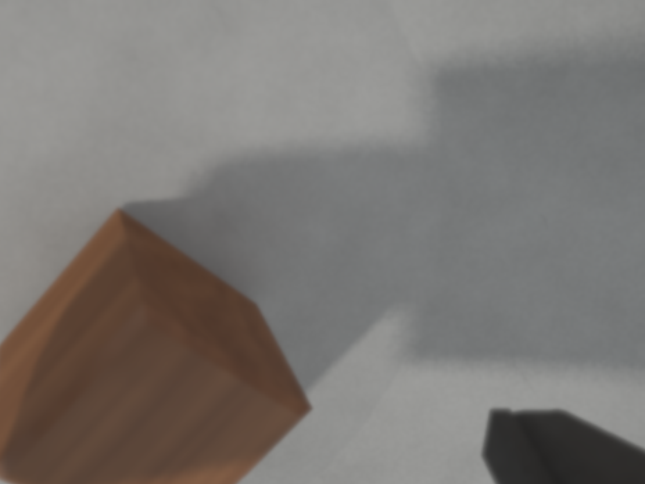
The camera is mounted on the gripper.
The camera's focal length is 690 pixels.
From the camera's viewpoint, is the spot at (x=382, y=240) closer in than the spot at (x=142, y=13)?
nope
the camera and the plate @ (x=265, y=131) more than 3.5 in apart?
yep
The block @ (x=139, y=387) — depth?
It's about 3.4 in away.
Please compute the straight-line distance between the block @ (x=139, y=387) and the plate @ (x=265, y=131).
Estimated: 1.9 in.
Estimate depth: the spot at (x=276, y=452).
Depth: 5.7 in.
